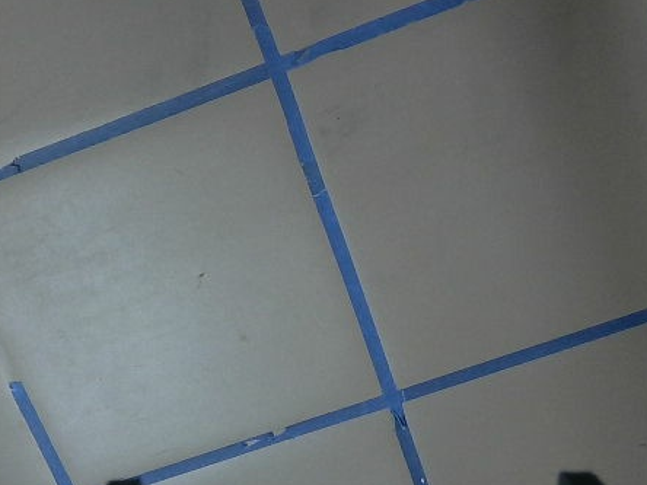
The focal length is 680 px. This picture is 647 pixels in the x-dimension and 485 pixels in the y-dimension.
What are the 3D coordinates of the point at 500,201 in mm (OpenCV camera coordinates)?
(115, -27, 447)

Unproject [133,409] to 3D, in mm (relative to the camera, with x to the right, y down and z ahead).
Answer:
(-135, 119, 474)

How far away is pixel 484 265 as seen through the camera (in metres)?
0.457

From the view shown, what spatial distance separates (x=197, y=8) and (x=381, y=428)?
0.308 meters

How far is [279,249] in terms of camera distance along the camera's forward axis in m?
0.450

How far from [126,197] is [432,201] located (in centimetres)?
20.0

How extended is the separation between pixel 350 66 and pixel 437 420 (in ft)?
0.824

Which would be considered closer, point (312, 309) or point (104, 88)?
point (104, 88)

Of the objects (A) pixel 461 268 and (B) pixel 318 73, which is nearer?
(B) pixel 318 73

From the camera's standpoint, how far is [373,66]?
0.424 meters

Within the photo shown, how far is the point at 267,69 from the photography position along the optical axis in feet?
1.386

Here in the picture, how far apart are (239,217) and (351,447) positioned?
7.28 inches

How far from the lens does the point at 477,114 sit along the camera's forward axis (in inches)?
17.05

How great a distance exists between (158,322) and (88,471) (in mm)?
128

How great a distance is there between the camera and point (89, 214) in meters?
0.440

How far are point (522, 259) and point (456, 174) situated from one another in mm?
74

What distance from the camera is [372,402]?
47.8 cm

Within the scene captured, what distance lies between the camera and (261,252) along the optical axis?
45.0cm

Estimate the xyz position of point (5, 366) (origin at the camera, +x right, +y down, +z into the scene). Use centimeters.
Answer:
(-22.2, 8.6, 46.3)

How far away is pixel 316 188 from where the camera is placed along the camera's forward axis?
1.447 feet
